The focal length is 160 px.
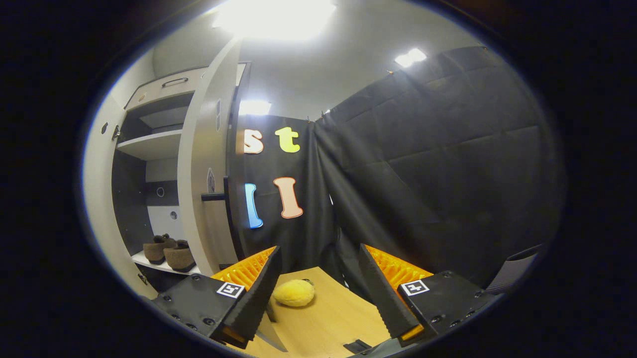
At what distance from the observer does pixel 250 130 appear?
1163mm

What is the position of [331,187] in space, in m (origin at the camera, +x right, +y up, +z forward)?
(0.086, -0.033, 1.161)

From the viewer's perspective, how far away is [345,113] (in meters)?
1.085

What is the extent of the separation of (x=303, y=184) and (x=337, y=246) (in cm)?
59.2

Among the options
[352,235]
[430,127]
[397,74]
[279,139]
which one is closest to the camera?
[430,127]

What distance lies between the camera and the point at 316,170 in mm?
1291

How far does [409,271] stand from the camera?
0.082 metres

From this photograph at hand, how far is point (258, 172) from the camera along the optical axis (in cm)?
112.8

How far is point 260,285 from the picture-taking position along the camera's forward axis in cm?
7.7

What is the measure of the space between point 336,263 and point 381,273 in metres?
1.147

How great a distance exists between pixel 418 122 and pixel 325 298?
1.013 m

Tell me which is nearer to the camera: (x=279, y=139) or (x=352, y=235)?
(x=352, y=235)

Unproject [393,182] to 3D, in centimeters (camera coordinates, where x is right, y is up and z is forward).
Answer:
(36.7, 0.5, 72.5)

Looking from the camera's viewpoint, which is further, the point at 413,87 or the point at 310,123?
the point at 310,123

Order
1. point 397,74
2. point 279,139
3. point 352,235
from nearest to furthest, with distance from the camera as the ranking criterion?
point 397,74, point 352,235, point 279,139

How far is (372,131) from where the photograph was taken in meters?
0.851

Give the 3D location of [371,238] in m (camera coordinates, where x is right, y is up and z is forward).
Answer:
(0.291, -0.350, 0.800)

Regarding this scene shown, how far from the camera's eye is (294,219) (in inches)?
43.75

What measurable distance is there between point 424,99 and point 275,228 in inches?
49.52

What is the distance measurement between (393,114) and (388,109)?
5.4 cm

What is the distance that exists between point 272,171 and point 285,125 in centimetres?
54.2

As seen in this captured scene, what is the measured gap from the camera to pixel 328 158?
1238 mm

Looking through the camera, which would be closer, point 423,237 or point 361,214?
point 423,237
